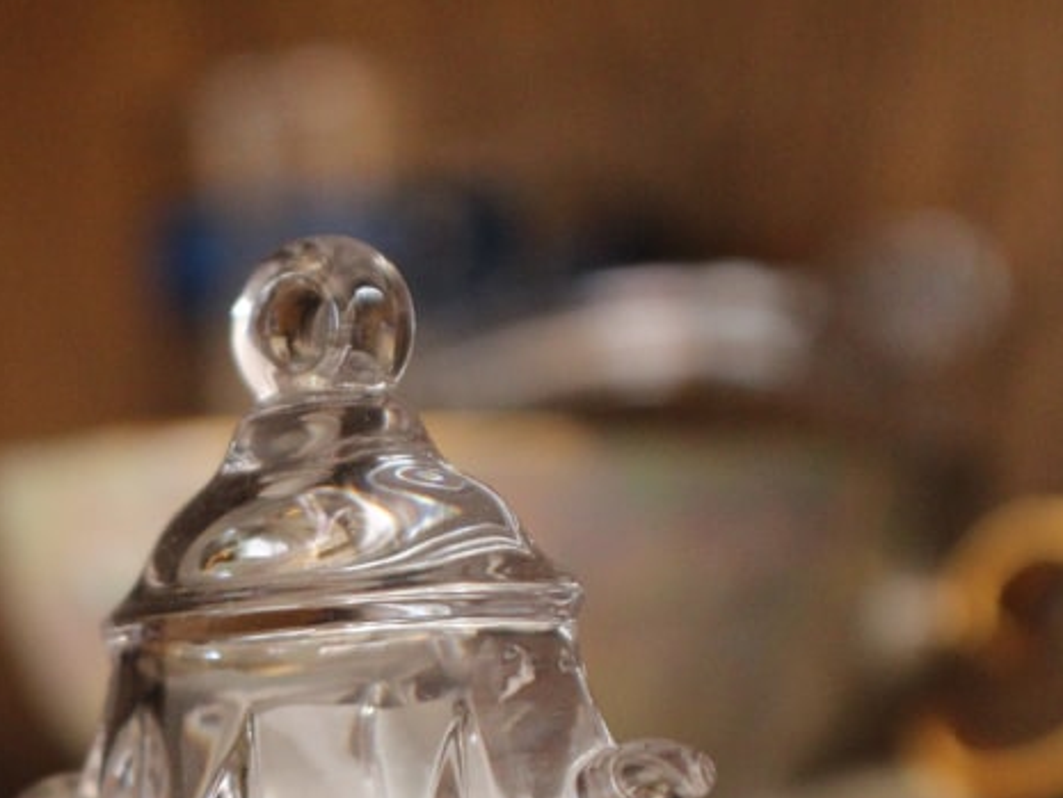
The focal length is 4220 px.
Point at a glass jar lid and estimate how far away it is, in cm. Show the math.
Location: (337, 479)
Edges: (273, 259), (378, 616)
Size in the image = sqrt((378 - 273)^2 + (616 - 259)^2) = 372 px
True size ≈ 2.8 cm
Distance = focal length * true size / size in the image = 4220 * 2.8 / 372 = 31.8 cm
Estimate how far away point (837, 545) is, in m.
0.504
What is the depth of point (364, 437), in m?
0.317
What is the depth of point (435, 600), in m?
0.307
